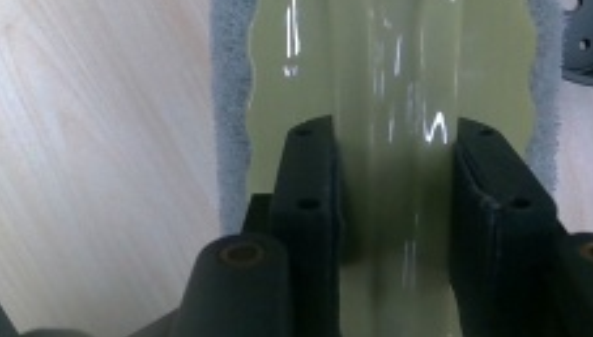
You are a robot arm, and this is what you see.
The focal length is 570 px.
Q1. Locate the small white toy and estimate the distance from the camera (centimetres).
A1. Not in view.

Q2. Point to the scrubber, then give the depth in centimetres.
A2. (387, 40), 8.9 centimeters

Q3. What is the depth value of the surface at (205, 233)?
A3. 24.9 centimeters.

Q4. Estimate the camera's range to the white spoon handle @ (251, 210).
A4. No white spoon handle visible.

